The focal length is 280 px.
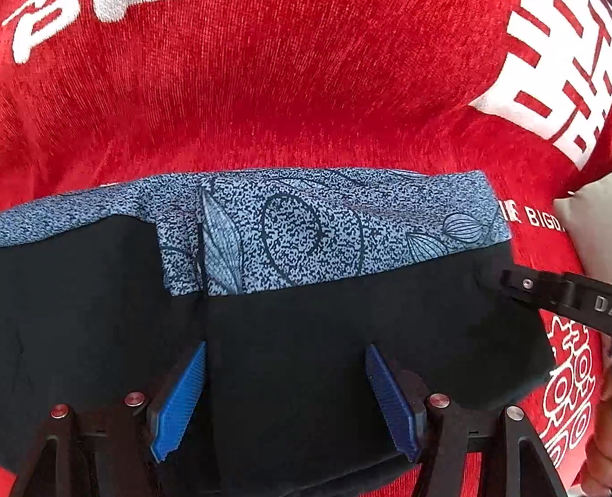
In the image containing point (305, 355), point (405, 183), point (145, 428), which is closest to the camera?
point (145, 428)

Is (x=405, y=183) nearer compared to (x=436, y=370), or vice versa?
(x=436, y=370)

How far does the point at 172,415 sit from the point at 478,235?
18.3 cm

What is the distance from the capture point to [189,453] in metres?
0.08

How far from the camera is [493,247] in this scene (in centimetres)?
15.1

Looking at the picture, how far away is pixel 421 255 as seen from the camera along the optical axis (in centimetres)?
14.1

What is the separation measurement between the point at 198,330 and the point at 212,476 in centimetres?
6.6

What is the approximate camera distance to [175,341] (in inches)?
4.24

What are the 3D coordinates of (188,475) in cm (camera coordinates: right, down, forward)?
(-4.7, 9.3, 7.7)

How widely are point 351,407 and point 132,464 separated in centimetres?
8.5

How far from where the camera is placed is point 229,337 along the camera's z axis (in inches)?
4.21

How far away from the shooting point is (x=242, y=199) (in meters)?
0.12

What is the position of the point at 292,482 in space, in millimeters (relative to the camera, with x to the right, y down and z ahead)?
(-3, 91, 79)

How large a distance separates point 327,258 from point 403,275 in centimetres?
4.2

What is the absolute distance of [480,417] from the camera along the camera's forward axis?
62mm

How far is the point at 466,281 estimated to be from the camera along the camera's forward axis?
0.14 m

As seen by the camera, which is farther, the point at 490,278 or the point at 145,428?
the point at 490,278

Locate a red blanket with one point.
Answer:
(286, 100)

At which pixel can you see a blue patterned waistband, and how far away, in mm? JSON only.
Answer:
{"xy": [309, 235], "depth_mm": 124}

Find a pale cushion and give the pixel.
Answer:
(592,230)
